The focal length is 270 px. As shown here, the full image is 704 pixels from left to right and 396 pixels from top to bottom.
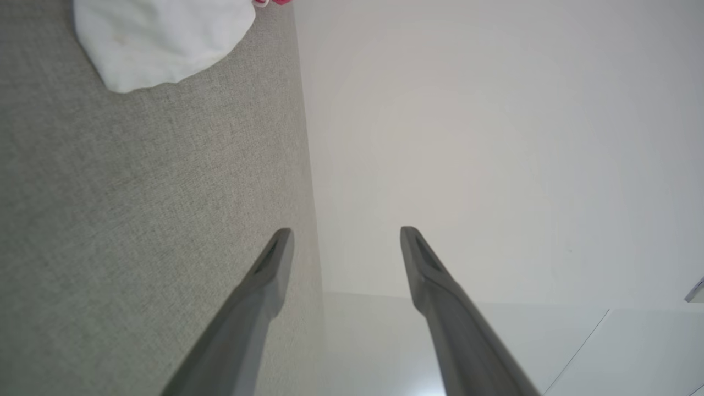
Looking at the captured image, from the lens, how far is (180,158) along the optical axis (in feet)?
0.486

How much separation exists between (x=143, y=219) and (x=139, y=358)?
7.2 centimetres

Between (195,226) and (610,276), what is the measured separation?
96.2 cm

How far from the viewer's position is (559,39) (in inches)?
17.23

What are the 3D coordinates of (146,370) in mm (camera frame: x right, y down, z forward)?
(-106, 95, 136)

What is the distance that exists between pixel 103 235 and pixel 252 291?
89 millimetres

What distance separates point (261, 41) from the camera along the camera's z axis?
22.9 centimetres

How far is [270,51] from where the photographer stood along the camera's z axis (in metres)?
0.248

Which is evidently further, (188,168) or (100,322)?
(188,168)

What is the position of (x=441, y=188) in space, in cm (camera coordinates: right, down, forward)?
(21.1, -0.2, 62.5)

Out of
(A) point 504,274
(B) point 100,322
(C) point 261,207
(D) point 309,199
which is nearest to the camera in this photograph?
(B) point 100,322

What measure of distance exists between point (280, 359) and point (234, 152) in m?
0.234

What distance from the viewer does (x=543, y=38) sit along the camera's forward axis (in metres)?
0.440

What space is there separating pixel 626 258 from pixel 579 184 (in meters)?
0.282

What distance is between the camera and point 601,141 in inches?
20.14

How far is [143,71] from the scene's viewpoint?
0.121 m

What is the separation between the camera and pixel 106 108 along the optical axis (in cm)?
11.0

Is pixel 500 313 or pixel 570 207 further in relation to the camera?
pixel 500 313

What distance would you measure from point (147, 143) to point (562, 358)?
4.122ft

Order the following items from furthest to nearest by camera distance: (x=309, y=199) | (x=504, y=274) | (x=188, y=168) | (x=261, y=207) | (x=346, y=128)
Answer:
(x=504, y=274) > (x=346, y=128) > (x=309, y=199) > (x=261, y=207) > (x=188, y=168)

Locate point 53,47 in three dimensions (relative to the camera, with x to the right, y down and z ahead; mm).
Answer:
(-106, -51, 89)

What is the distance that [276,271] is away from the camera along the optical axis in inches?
3.18
